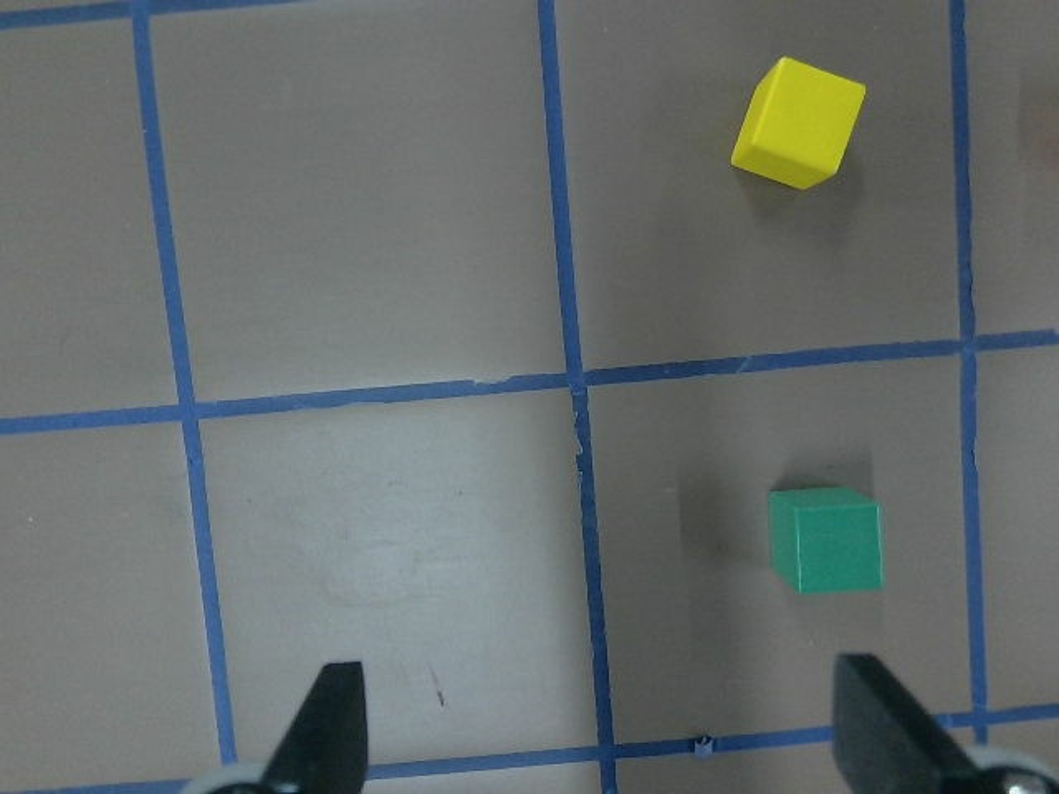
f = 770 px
Question: Not the length, the width: how wide is the yellow cube?
(A) 9.3 cm
(B) 5.7 cm
Answer: (B) 5.7 cm

Question: Could you tell me the width of the green block?
(A) 6.3 cm
(B) 8.9 cm
(C) 12.6 cm
(D) 4.5 cm
Answer: (A) 6.3 cm

Question: Tell me the distance from the viewpoint to the yellow cube.
(A) 8.9 cm
(B) 24.7 cm
(C) 14.8 cm
(D) 41.2 cm
Answer: (D) 41.2 cm

Question: Estimate the distance between the camera and the green block.
(A) 43.1 cm
(B) 6.6 cm
(C) 12.4 cm
(D) 23.1 cm
Answer: (A) 43.1 cm

